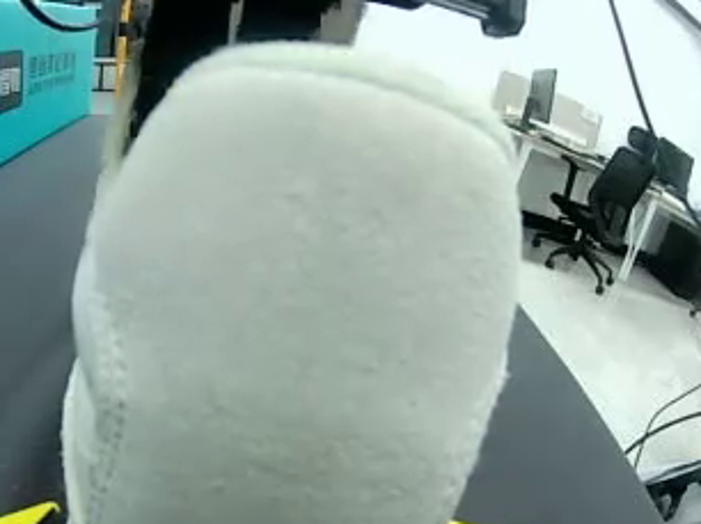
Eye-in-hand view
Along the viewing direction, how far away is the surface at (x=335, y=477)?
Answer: Approximately 51 mm
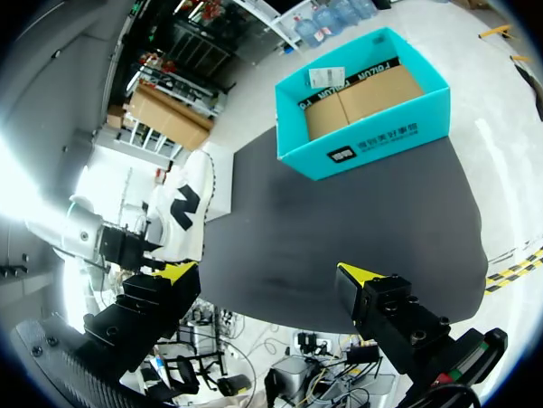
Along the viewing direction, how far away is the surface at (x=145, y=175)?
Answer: Approximately 4153 mm
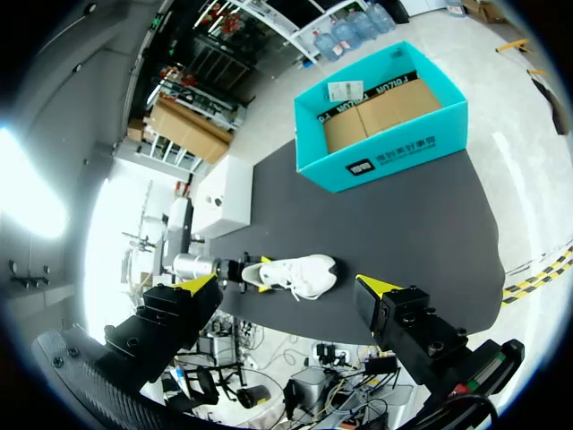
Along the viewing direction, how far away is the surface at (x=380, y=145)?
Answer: Approximately 320 mm
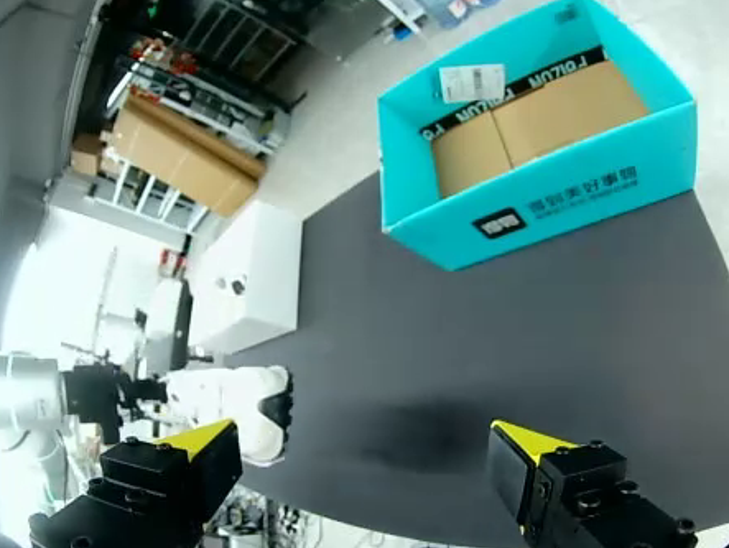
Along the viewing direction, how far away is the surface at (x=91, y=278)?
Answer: Approximately 3607 mm
